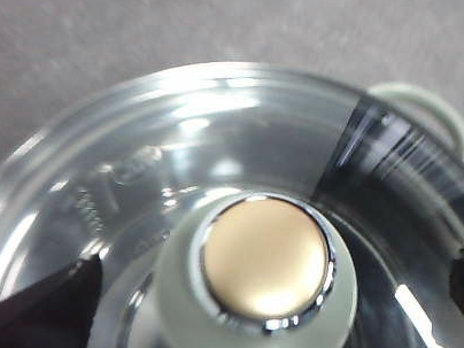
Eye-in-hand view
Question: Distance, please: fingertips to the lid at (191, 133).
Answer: about 14.9 centimeters

